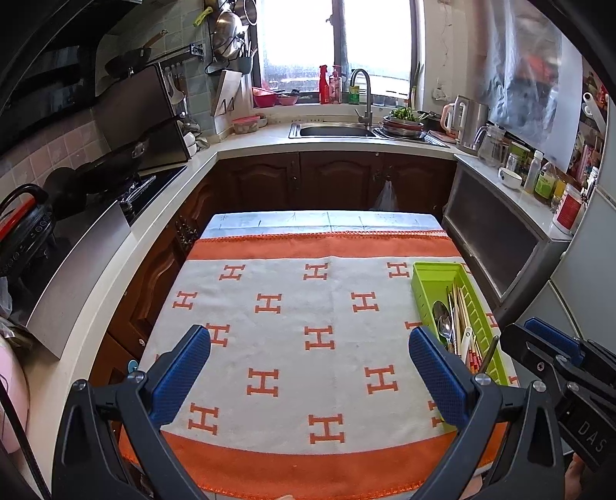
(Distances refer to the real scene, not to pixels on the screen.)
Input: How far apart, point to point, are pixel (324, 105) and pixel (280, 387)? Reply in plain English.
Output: approx 1460 millimeters
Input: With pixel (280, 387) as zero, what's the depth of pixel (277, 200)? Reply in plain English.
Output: It's 735 millimeters farther away.
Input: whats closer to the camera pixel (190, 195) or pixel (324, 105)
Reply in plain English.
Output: That would be pixel (190, 195).
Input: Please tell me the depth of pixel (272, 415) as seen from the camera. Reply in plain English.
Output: Pixel (272, 415) sits about 273 millimeters away.
